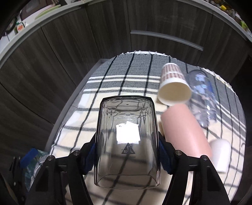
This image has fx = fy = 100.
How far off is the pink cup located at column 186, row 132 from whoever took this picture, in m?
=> 0.118 m
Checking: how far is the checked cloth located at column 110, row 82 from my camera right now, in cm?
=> 25.3 cm
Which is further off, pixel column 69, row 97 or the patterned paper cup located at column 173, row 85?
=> pixel column 69, row 97
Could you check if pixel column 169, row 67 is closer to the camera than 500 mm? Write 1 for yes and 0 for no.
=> 1
